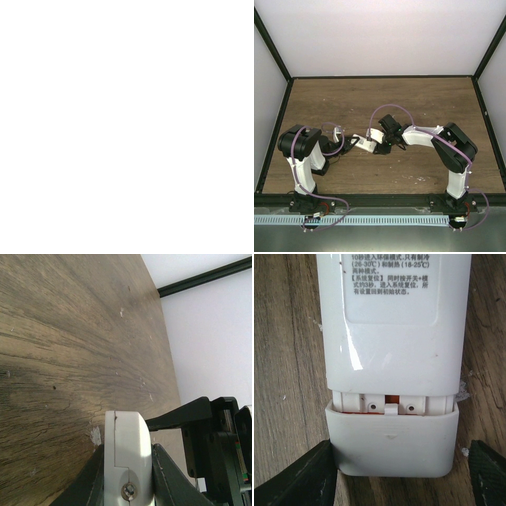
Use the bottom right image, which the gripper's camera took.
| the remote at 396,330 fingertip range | 6 centimetres. |
